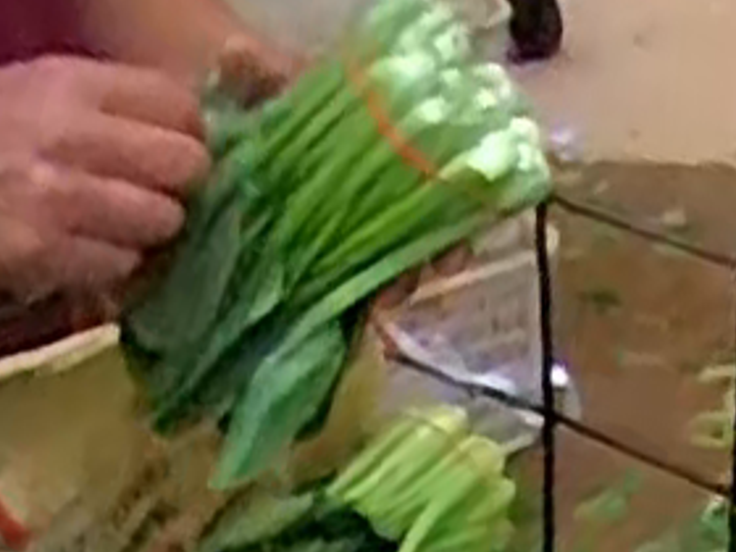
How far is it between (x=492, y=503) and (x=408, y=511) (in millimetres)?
49

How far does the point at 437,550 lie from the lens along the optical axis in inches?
39.96

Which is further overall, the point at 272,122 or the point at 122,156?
the point at 272,122

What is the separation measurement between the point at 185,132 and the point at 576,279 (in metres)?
1.959

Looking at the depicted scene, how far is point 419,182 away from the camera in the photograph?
701mm

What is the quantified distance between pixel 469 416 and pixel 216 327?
0.331 meters

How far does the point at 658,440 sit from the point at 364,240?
1947mm

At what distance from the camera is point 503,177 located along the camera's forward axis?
710 mm

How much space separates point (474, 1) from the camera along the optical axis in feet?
7.167

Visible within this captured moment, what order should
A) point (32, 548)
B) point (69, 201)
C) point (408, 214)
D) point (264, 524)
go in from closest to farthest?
point (69, 201) → point (408, 214) → point (32, 548) → point (264, 524)

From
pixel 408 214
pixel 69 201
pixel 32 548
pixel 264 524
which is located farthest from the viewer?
pixel 264 524

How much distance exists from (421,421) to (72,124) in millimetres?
434

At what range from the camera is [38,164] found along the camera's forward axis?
0.642m

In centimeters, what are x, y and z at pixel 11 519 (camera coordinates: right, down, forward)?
(-17.2, 11.8, 87.6)

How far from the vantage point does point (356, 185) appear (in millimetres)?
718

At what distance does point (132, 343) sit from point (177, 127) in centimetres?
12.2

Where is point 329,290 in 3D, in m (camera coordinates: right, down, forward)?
(-0.016, 0.006, 0.762)

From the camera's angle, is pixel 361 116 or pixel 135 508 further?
pixel 135 508

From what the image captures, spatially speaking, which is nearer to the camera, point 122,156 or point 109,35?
point 122,156

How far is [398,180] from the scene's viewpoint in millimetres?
706

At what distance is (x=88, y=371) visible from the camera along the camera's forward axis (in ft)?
2.814

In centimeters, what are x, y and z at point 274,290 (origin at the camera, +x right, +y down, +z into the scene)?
(-3.8, 0.6, 72.0)

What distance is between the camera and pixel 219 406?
30.45 inches
